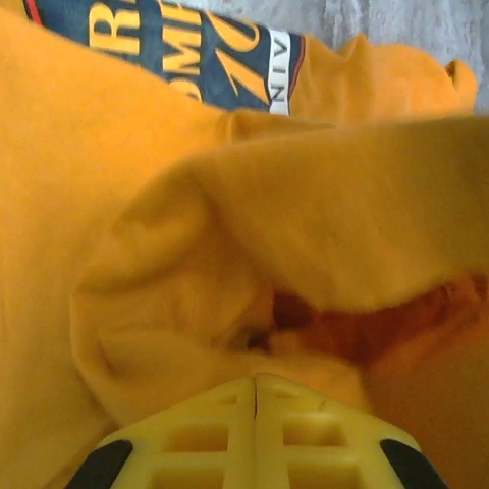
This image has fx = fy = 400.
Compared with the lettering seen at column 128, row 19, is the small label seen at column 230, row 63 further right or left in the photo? right
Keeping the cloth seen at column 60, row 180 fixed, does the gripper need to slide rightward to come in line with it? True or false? false
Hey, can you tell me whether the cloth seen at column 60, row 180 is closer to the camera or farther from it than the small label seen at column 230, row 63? closer
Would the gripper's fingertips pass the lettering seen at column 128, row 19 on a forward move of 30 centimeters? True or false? true
